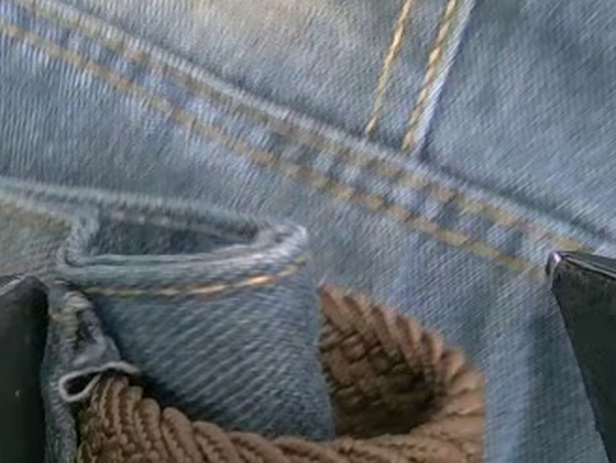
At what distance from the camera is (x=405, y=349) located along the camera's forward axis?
0.090 meters

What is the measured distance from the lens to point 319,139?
11.9 cm

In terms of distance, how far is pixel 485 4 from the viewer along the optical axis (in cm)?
12.0

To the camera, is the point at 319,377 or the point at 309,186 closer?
the point at 319,377

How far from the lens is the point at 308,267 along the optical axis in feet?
0.282

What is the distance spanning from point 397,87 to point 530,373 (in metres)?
0.048

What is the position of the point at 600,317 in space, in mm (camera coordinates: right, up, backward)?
(36, -11, -94)

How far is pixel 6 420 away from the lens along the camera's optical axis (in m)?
0.075

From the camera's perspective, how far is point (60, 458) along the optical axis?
0.082m

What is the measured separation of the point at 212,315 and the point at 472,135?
0.184ft

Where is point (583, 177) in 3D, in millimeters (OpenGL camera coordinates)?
(41, 8, -115)

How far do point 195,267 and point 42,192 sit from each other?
45 millimetres

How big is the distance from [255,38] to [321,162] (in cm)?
2.4

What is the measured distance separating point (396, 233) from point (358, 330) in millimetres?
27

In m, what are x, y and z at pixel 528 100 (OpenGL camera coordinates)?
(0.034, 0.020, -0.117)

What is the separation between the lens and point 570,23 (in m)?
0.118

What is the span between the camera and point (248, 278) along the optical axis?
0.266ft

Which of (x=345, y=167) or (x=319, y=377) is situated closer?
(x=319, y=377)

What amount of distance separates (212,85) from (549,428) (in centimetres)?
7.4

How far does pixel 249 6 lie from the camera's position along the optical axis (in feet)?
0.405

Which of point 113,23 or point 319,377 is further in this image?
point 113,23
